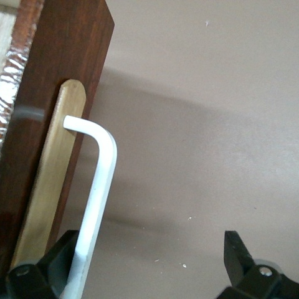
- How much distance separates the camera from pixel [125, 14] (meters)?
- Pixel [125, 14] sits about 0.305 m away.
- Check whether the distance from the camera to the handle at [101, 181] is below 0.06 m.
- nope
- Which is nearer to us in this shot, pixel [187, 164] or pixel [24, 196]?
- Pixel [24, 196], by the look of it.
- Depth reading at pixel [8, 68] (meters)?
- 0.116 m from the camera.
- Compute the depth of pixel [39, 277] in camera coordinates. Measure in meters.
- That's 0.104 m.
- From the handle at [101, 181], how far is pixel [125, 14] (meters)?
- Around 0.254 m, point to point.
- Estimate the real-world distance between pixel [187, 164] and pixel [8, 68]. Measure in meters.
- My estimate is 0.205 m.
